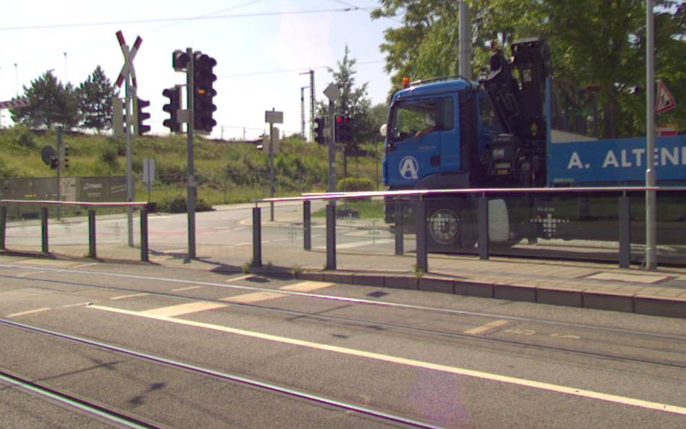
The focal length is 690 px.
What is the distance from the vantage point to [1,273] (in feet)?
38.7

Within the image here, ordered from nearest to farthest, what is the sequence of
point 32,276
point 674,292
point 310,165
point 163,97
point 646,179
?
1. point 674,292
2. point 646,179
3. point 32,276
4. point 163,97
5. point 310,165

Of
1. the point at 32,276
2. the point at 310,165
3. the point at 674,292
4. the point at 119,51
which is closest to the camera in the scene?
the point at 674,292

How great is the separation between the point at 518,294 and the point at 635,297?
122 cm

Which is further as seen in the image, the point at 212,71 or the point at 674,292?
the point at 212,71

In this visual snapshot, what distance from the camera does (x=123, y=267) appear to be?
12165mm

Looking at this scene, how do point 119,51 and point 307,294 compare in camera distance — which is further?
point 119,51

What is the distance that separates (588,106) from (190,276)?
744cm

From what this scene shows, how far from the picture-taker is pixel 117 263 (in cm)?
1240

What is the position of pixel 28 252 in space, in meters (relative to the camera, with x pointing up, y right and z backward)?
(-0.82, -6.79, -14.30)

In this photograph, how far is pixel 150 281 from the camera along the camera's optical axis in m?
10.4

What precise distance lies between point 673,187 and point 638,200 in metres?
0.81

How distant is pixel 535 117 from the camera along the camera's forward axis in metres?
11.9

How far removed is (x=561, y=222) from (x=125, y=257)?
8.12m

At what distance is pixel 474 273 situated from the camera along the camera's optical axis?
29.7 feet

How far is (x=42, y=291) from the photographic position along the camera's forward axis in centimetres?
937

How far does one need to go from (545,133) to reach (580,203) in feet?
5.90

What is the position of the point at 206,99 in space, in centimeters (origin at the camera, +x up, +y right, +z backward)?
(200, -244, -1202)

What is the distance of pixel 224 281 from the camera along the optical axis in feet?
32.8

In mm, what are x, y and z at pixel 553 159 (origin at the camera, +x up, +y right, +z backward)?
(889, 3455, -11643)

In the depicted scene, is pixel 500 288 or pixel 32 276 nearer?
pixel 500 288

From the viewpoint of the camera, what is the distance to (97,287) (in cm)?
976

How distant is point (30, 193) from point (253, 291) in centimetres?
2808
